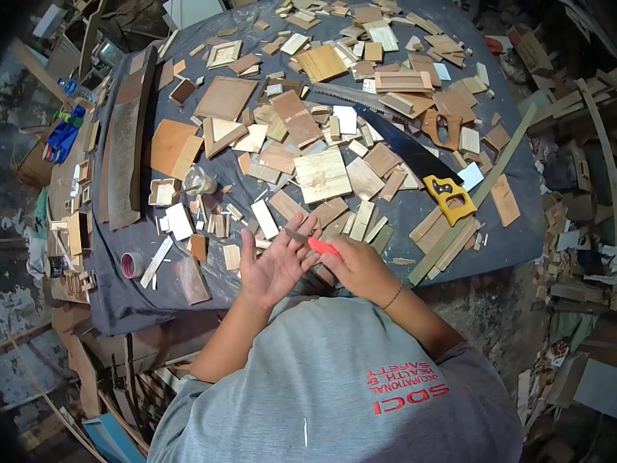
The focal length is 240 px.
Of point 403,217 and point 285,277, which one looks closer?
point 285,277

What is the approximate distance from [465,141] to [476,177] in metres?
0.106

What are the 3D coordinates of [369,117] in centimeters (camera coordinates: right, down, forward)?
(16.0, -30.9, 57.4)

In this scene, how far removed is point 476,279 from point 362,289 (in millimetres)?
1356

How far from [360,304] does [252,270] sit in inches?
7.70

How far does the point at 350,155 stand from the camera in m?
0.582

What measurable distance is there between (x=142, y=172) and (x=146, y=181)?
0.165 ft

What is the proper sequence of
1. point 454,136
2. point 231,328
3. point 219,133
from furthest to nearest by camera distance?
point 219,133, point 454,136, point 231,328

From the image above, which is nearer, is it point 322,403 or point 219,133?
point 322,403

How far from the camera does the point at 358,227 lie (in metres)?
0.569

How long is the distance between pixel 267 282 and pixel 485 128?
2.478 feet

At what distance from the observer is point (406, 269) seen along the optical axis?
56.5 centimetres

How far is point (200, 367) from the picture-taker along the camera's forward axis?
34.3cm

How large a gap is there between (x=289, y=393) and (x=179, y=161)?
66.1cm

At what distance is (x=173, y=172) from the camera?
60.5 cm

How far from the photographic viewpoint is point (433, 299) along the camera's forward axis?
4.100 feet

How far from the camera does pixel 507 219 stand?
0.528 meters

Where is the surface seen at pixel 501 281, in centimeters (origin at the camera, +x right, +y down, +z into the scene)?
(131.0, 33.8, 119.6)

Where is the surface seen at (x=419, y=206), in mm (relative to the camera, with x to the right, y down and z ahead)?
(288, -65, 567)

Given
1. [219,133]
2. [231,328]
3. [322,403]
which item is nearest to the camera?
[322,403]

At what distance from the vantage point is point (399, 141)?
1.848 ft

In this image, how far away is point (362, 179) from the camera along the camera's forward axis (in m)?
0.571

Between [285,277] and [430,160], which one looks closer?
[285,277]
